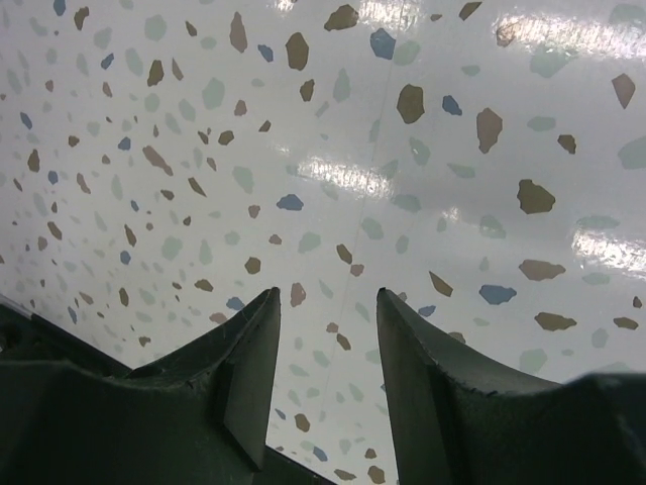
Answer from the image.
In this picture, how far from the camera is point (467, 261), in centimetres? Looking through the camera, point (467, 261) is about 22.0 centimetres away.
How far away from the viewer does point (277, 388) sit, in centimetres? In this image, the depth of point (277, 388) is roughly 32.6 centimetres.
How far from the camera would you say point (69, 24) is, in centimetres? The z-distance from the camera to point (69, 24) is 28.3 centimetres.
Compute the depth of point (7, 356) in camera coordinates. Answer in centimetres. Point (7, 356) lies at roughly 44.6 centimetres from the camera.
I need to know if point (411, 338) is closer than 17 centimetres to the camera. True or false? true
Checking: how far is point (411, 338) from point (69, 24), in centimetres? The Euclidean distance from point (411, 338) to point (69, 24) measures 33.6 centimetres.
